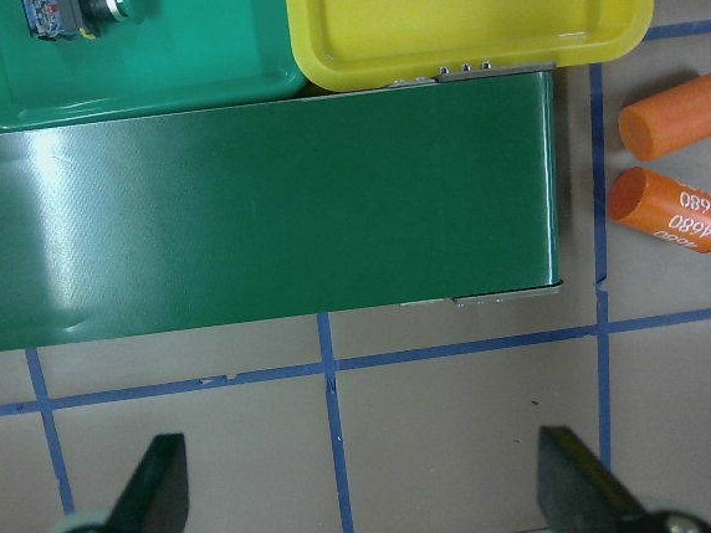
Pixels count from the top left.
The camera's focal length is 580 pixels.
* **measured depth of the orange cylinder at pixel (x=654, y=204) (inches):** 17.4
* **the orange cylinder at pixel (x=654, y=204) side-to-side offset from the jaws (inches; use signs: + is left):** -9.7
* **the orange cylinder at pixel (x=654, y=204) vertical displacement from fingertip boresight, wrist camera (inches; positive means up):** 2.0
